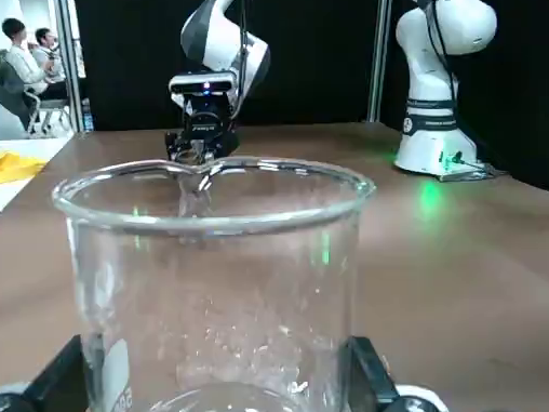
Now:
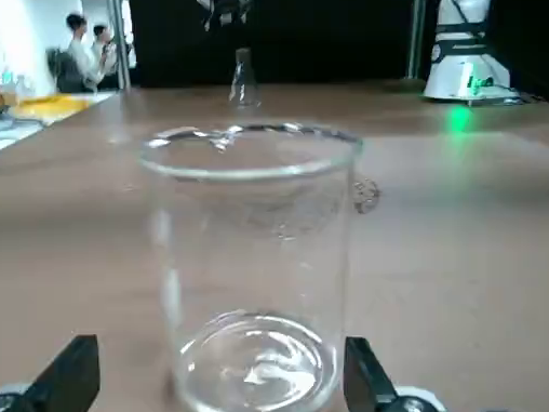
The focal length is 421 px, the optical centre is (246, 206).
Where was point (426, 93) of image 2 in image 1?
[398, 163]
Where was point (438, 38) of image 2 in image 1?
[409, 111]
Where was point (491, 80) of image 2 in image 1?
[460, 154]
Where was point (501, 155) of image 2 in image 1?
[495, 291]
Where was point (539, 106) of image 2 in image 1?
[505, 181]
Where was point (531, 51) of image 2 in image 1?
[495, 126]
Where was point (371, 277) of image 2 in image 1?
out of view
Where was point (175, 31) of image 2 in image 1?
[132, 71]
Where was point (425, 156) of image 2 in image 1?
[421, 294]
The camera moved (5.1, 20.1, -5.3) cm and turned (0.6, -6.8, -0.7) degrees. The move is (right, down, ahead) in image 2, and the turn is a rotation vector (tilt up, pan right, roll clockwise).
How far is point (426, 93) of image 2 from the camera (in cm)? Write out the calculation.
In image 1: (398, 163)
Lens distortion: small
Without the rotation = (398, 163) rotated by (-0.6, 6.8, 0.7) degrees = (458, 168)
Disparity in y = 168 − 93 = 75 px
Pixels from centre = 168 − 206 = -38 px
Depth = (focal length × move down − pixels from centre × move ahead) / disparity = (421 × 20.1 − (-38) × (-5.3)) / 75 = (8462.1 − 201.4) / 75 = 8260.7 / 75 = 110.1 cm
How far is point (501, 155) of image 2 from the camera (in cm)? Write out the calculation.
In image 1: (495, 291)
Lens distortion: small
Without the rotation = (495, 291) rotated by (-0.6, 6.8, 0.7) degrees = (567, 307)
Disparity in y = 307 − 155 = 152 px
Pixels from centre = 307 − 206 = 101 px
Depth = (focal length × move down − pixels from centre × move ahead) / disparity = (421 × 20.1 − 101 × (-5.3)) / 152 = (8462.1 − (-535.3)) / 152 = 8997.4 / 152 = 59.2 cm
